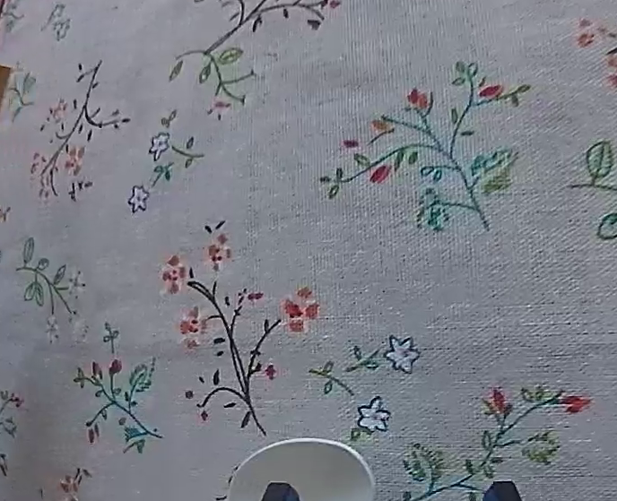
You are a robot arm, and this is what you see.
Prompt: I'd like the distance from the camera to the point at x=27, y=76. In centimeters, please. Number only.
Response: 22.3

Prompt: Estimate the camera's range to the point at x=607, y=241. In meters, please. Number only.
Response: 0.118

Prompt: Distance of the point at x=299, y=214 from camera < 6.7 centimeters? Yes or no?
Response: No.

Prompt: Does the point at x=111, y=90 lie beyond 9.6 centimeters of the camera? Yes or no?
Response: Yes.

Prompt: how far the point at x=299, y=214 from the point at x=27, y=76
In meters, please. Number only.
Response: 0.164

